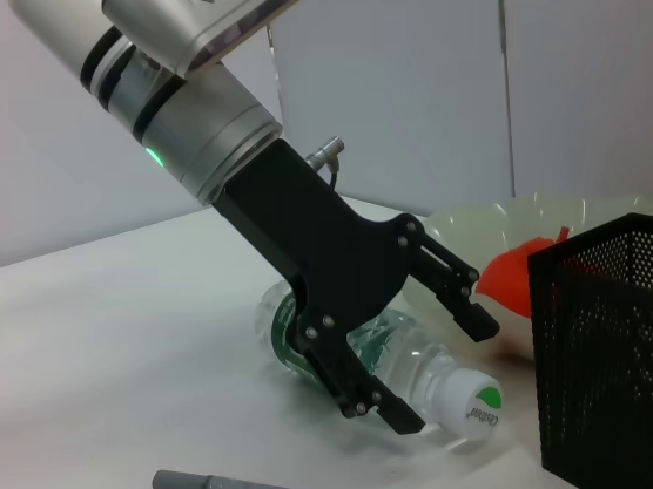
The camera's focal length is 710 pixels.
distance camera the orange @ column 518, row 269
434 millimeters
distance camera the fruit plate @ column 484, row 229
559 millimeters
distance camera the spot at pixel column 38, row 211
823 millimeters
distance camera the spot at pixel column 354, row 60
792 millimeters
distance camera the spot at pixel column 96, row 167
847 millimeters
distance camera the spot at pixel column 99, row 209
859 millimeters
